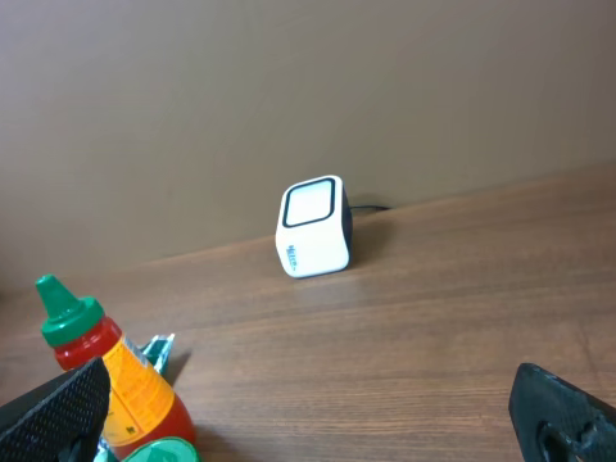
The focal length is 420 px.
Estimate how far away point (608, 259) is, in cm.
37.8
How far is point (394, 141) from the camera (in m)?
0.586
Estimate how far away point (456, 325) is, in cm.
37.1
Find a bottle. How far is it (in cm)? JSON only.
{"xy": [148, 417], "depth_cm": 30.9}
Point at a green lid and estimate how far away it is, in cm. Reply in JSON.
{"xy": [76, 313], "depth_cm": 28.5}
